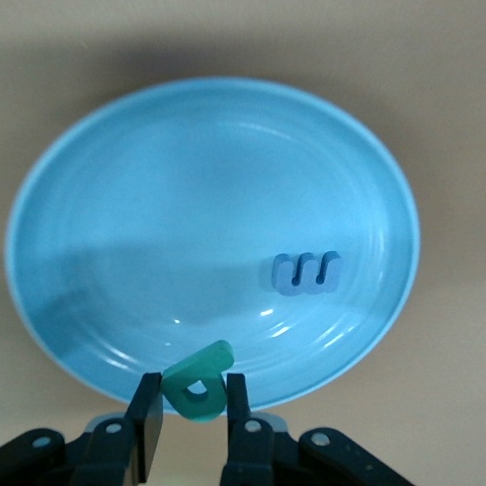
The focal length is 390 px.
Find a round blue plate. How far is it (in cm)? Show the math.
Pixel: (93, 203)
Edge pixels: (7, 229), (418, 255)
Apparent size = √((418 - 7)² + (255 - 229)²) = 412 px
Actual size ≈ 19.1 cm
Distance from the camera = focal length × actual size / apparent size = 390 × 19.1 / 412 = 18.1 cm
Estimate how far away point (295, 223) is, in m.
0.198
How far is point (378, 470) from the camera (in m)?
0.096
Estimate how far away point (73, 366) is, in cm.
21.5
